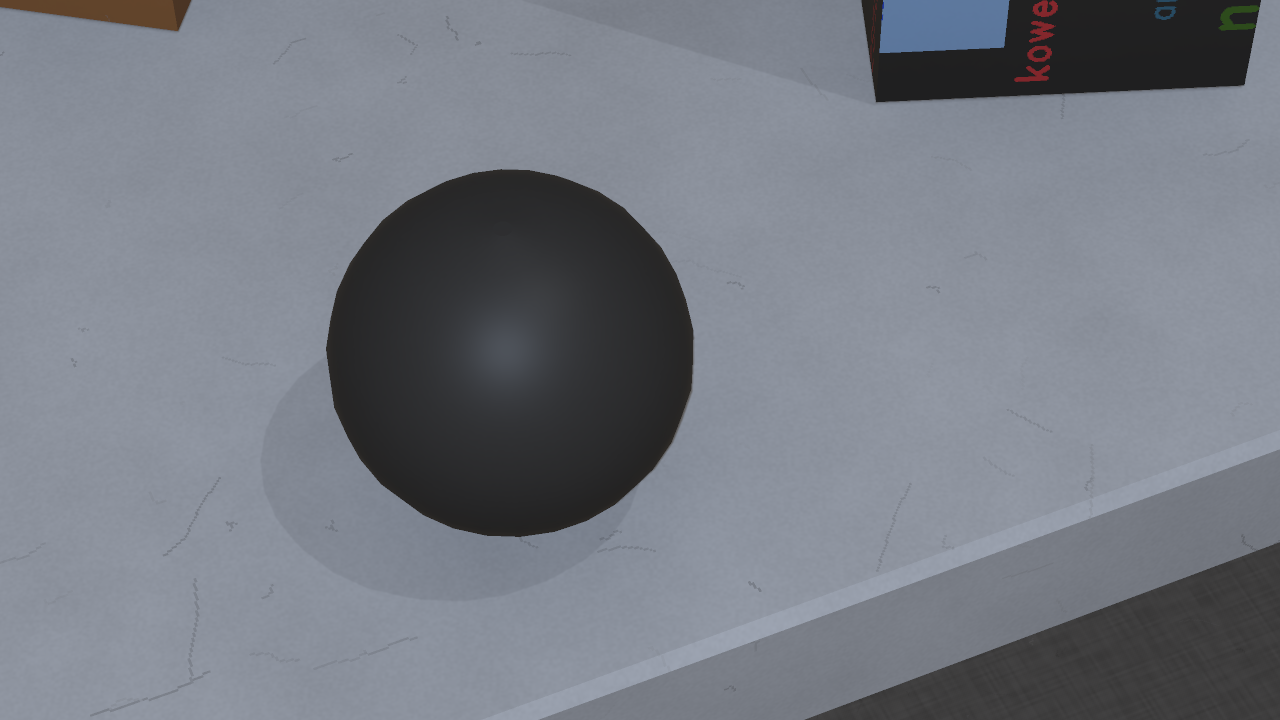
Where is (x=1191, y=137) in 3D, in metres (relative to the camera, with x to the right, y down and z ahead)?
(0.091, -0.037, 0.508)

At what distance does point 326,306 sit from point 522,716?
83 millimetres

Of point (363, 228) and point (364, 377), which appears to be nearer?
point (364, 377)

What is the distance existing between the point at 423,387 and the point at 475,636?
0.144 ft

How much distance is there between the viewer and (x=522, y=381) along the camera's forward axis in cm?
41.8

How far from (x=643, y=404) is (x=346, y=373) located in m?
0.042

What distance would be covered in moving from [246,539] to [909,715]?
3.649 ft

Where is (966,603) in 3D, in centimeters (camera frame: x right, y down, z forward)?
(4.9, 3.7, 46.3)

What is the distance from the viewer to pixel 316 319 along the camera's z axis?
48.4cm

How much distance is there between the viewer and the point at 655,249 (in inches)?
17.21

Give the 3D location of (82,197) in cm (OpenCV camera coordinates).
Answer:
(-9.1, -2.6, 50.2)

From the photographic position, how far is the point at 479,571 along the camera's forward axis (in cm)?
45.2

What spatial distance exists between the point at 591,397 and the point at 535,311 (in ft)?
0.047

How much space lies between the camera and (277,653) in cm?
44.3

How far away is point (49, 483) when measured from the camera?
1.521ft

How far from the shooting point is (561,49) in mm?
523

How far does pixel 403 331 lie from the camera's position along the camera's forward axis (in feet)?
1.384

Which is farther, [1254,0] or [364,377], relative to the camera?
[1254,0]

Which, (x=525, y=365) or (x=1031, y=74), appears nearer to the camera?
(x=525, y=365)

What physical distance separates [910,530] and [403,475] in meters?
0.078

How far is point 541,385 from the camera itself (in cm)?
41.9
